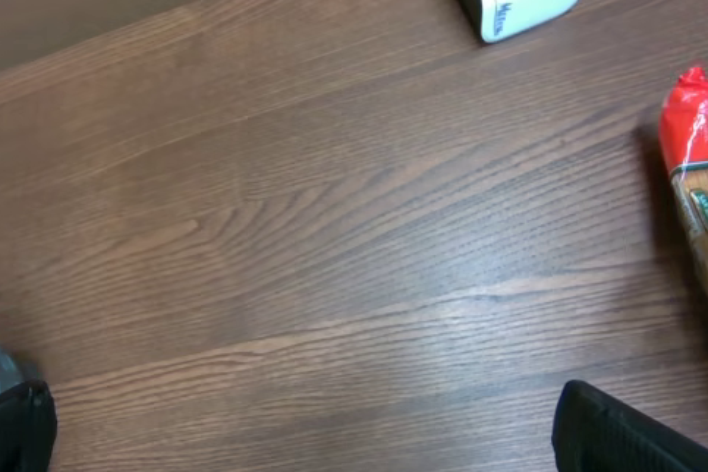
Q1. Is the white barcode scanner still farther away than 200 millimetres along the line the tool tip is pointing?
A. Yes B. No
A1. A.

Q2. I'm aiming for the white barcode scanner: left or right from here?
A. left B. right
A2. B.

